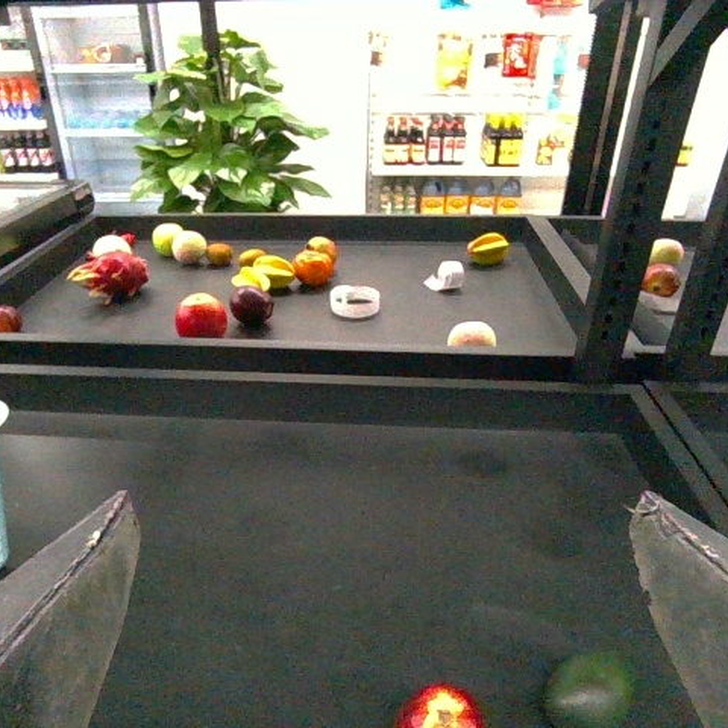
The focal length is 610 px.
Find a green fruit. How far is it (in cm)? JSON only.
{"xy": [589, 689], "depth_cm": 47.2}
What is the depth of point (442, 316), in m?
1.163
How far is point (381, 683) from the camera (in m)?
0.540
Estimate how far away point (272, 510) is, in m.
0.728
